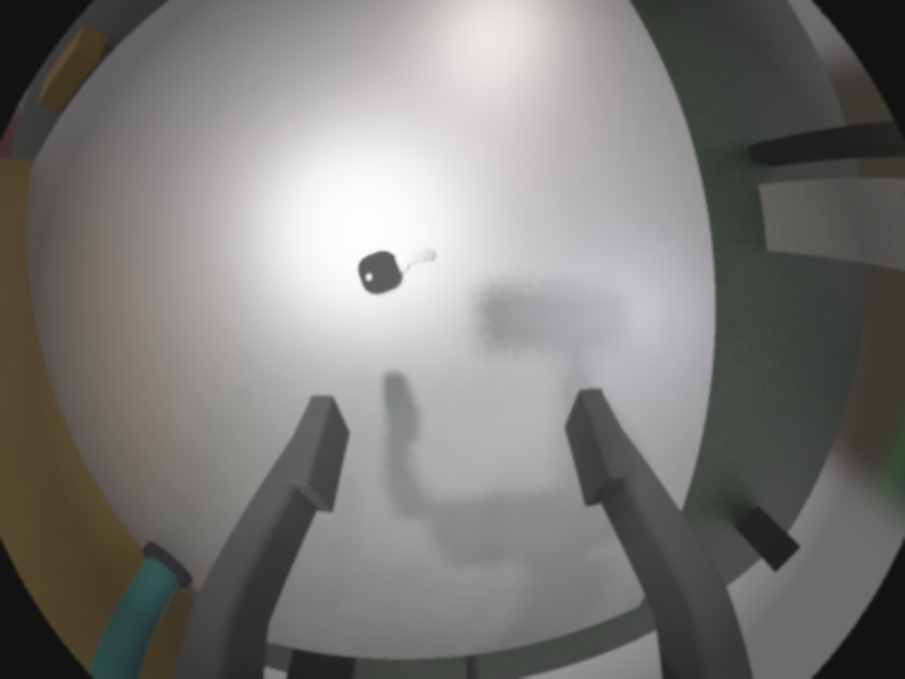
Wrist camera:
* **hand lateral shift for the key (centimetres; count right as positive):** -3.3
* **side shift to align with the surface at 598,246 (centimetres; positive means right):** 8.2
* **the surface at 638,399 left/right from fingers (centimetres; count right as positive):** 12.7
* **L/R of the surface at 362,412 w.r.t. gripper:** left
